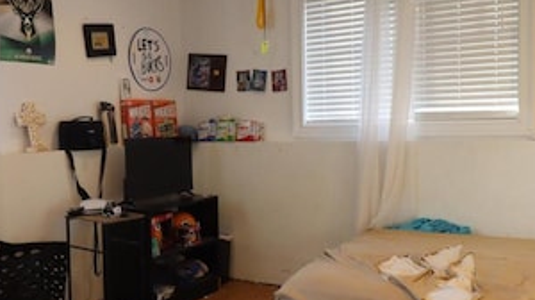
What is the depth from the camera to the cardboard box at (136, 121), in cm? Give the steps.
Edges: (136, 98), (136, 138)
True span across the view ≈ 29.3 cm
Span in the image = 138 − 98 = 40 px
Focal length ≈ 520 px
Depth = focal length × true span / span in the image = 520 × 29.3 / 40 = 380.9 cm
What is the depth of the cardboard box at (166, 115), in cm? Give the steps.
Edges: (164, 98), (164, 137)
True span across the view ≈ 30.2 cm
Span in the image = 137 − 98 = 39 px
Depth = focal length × true span / span in the image = 520 × 30.2 / 39 = 402.7 cm
